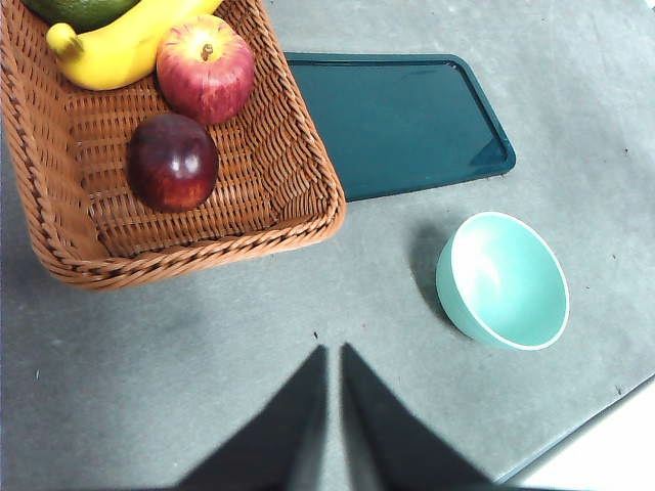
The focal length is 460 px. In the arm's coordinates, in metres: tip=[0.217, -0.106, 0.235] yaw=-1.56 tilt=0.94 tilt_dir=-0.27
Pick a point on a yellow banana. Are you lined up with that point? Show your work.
Yellow banana: at (123, 46)
Where the gripper would land if lowered straight down: (218, 452)
Offset right in the image ≈ -0.107 m
Offset up in the image ≈ 0.250 m
Image right, in the arm's axes = (cos(yaw), sin(yaw)) = (cos(-1.56), sin(-1.56)) = (0.011, -1.000)
Image up, in the arm's axes = (-sin(yaw), cos(yaw)) = (1.000, 0.011)
Move = offset right × image right + offset up × image up = -0.107 × (0.011, -1.000) + 0.250 × (1.000, 0.011) = (0.249, 0.110) m
Target = tip + move = (0.217, -0.106) + (0.249, 0.110) = (0.466, 0.004) m
Distance to move = √(0.249² + 0.110²) = 0.272 m
Lined up (within 0.02 m)? 0.272 ≥ 0.02, so no
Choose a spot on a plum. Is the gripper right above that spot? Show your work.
Plum: at (173, 162)
Where the gripper would land if lowered straight down: (218, 452)
Offset right in the image ≈ -0.058 m
Offset up in the image ≈ 0.158 m
Image right, in the arm's axes = (cos(yaw), sin(yaw)) = (cos(-1.56), sin(-1.56)) = (0.011, -1.000)
Image up, in the arm's axes = (-sin(yaw), cos(yaw)) = (1.000, 0.011)
Move = offset right × image right + offset up × image up = -0.058 × (0.011, -1.000) + 0.158 × (1.000, 0.011) = (0.157, 0.060) m
Target = tip + move = (0.217, -0.106) + (0.157, 0.060) = (0.374, -0.046) m
Distance to move = √(0.157² + 0.060²) = 0.168 m
Lined up (within 0.02 m)? 0.168 ≥ 0.02, so no
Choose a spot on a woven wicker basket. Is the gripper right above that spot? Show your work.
Woven wicker basket: at (297, 174)
Where the gripper would land if lowered straight down: (218, 452)
Offset right in the image ≈ 0.028 m
Offset up in the image ≈ 0.192 m
Image right, in the arm's axes = (cos(yaw), sin(yaw)) = (cos(-1.56), sin(-1.56)) = (0.011, -1.000)
Image up, in the arm's axes = (-sin(yaw), cos(yaw)) = (1.000, 0.011)
Move = offset right × image right + offset up × image up = 0.028 × (0.011, -1.000) + 0.192 × (1.000, 0.011) = (0.192, -0.026) m
Target = tip + move = (0.217, -0.106) + (0.192, -0.026) = (0.409, -0.132) m
Distance to move = √(0.192² + (-0.026)²) = 0.194 m
Lined up (within 0.02 m)? 0.194 ≥ 0.02, so no
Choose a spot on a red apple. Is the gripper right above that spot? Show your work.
Red apple: at (205, 68)
Where the gripper would land if lowered straight down: (218, 452)
Offset right in the image ≈ -0.050 m
Offset up in the image ≈ 0.235 m
Image right, in the arm's axes = (cos(yaw), sin(yaw)) = (cos(-1.56), sin(-1.56)) = (0.011, -1.000)
Image up, in the arm's axes = (-sin(yaw), cos(yaw)) = (1.000, 0.011)
Move = offset right × image right + offset up × image up = -0.050 × (0.011, -1.000) + 0.235 × (1.000, 0.011) = (0.234, 0.053) m
Target = tip + move = (0.217, -0.106) + (0.234, 0.053) = (0.451, -0.053) m
Distance to move = √(0.234² + 0.053²) = 0.240 m
Lined up (within 0.02 m)? 0.240 ≥ 0.02, so no
